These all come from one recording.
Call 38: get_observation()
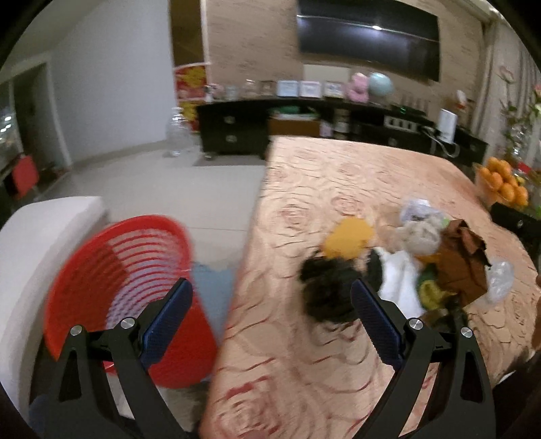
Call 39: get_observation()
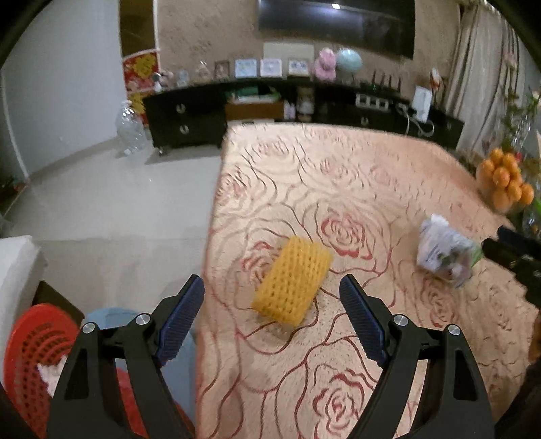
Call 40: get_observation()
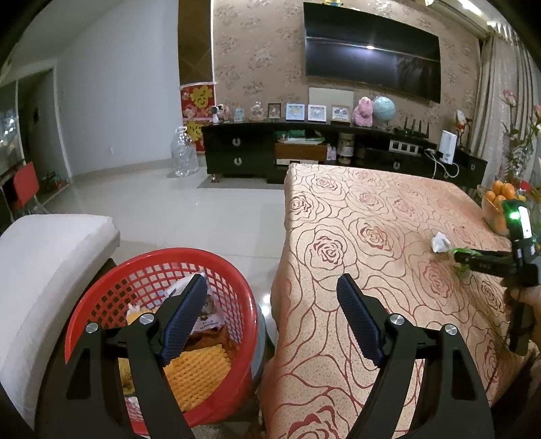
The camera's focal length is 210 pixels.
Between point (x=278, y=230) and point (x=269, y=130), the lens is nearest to point (x=278, y=230).
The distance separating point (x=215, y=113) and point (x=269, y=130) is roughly 43.1 centimetres.
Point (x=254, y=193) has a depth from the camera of 137.1 centimetres.
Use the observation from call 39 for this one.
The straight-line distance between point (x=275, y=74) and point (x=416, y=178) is 104.9 centimetres.
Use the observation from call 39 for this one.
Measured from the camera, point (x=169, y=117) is 104.2 centimetres away.
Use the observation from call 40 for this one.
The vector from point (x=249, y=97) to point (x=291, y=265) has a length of 169.2 centimetres.
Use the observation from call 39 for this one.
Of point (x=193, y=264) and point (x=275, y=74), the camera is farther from point (x=275, y=74).
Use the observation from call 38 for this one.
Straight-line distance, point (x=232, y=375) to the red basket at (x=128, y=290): 21.8 centimetres.
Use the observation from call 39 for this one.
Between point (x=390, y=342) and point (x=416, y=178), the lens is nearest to point (x=390, y=342).
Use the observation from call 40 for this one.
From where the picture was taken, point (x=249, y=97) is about 152.9 centimetres away.
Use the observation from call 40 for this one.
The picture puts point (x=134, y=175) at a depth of 186.4 centimetres.
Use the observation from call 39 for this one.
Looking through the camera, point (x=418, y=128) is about 107.3 centimetres away.
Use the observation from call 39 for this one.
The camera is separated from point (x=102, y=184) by 105.3 centimetres.
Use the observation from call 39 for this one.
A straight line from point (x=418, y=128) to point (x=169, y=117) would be 164.8 centimetres long.
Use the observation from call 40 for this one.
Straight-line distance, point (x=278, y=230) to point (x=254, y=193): 43.0 centimetres.
